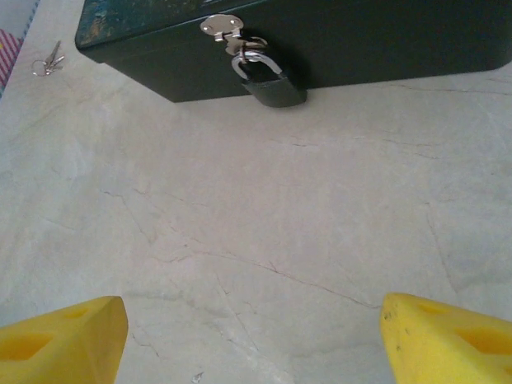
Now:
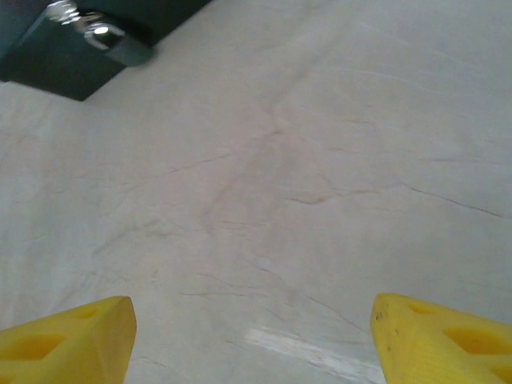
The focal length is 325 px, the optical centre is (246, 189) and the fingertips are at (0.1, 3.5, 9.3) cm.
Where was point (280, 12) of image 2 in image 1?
out of view
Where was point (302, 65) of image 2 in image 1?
out of view
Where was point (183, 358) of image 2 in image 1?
out of view
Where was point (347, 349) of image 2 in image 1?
out of view
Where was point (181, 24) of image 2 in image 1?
[356, 82]
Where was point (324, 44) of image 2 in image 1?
out of view
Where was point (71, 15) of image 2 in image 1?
[231, 35]
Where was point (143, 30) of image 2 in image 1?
[303, 73]
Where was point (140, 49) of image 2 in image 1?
[290, 94]
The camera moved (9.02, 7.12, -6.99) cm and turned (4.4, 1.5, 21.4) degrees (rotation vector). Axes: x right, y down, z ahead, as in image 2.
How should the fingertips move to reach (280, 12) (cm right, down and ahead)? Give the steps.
Match in image 1: out of view, so can't triangulate
Depth ~ 21.9 cm
Right of the camera ~ 2.3 cm
Down from the camera ~ -12.1 cm
From the fingertips = (right, down, depth) - fingertips = (2.3, -12.1, 21.9) - (0.1, 3.5, 9.3) = (2.2, -15.6, 12.6) cm
Would closing now pinch that exact spot? no
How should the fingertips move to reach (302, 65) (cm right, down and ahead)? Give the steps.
Match in image 1: out of view, so can't triangulate
Depth ~ 20.8 cm
Right of the camera = (x - centre x) * depth / focal length = (302 - 246) * 20.8 / 325 = 3.6 cm
Down from the camera = (y - centre y) * depth / focal length = (65 - 189) * 20.8 / 325 = -7.9 cm
From the fingertips = (right, down, depth) - fingertips = (3.6, -7.9, 20.8) - (0.1, 3.5, 9.3) = (3.5, -11.4, 11.5) cm
Would closing now pinch that exact spot? no
